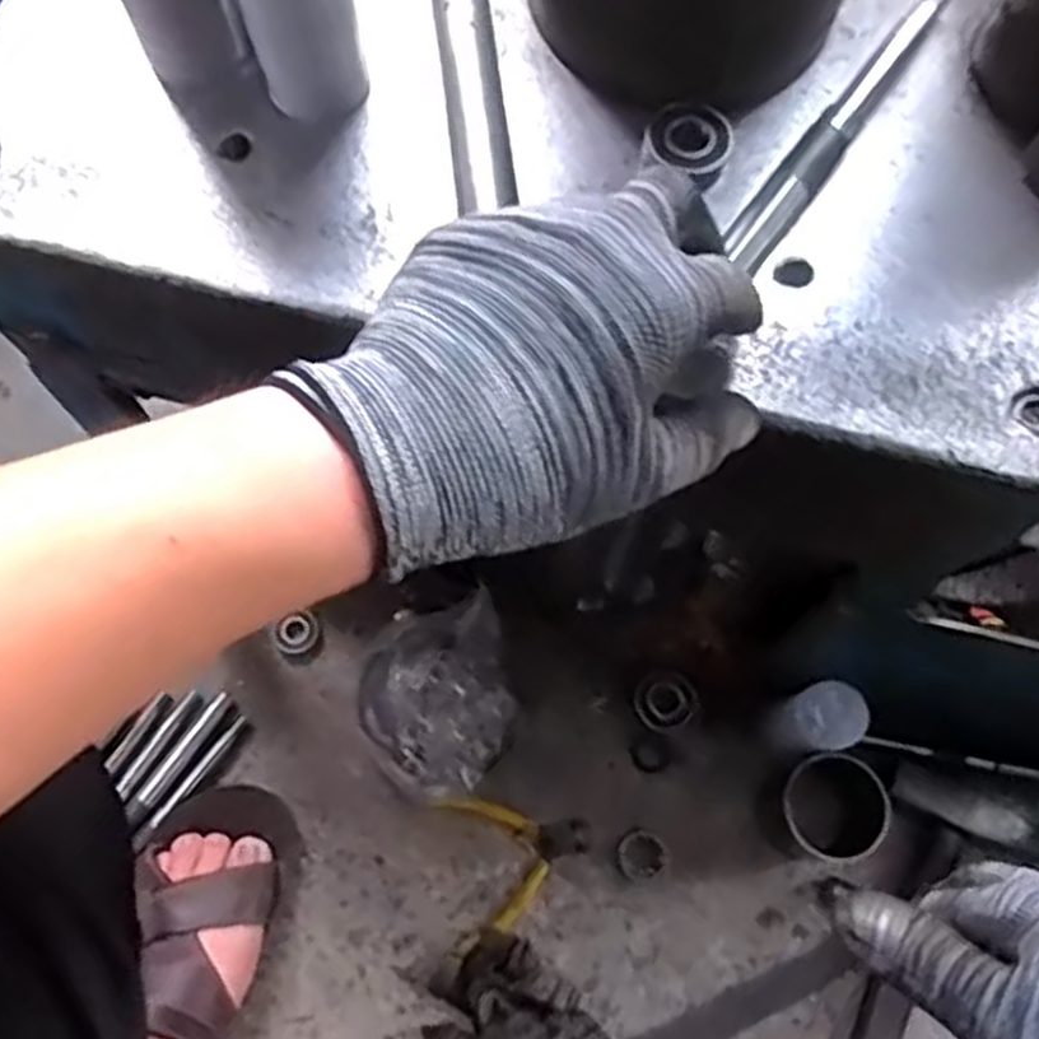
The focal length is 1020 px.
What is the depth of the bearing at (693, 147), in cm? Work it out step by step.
Opposite edges: (650, 122), (727, 163)
Actual size ~ 3.5 cm
Size in the image = sqrt((727 - 650)**2 + (163 - 122)**2) = 87 px
Depth = focal length * actual size / size in the image = 1020 * 3.5 / 87 = 41.0 cm
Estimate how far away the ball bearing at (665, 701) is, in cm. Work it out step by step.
Opposite edges: (632, 702), (699, 702)
Actual size ~ 5.0 cm
Size in the image = 699 - 632 = 67 px
Depth = focal length * actual size / size in the image = 1020 * 5.0 / 67 = 76.1 cm
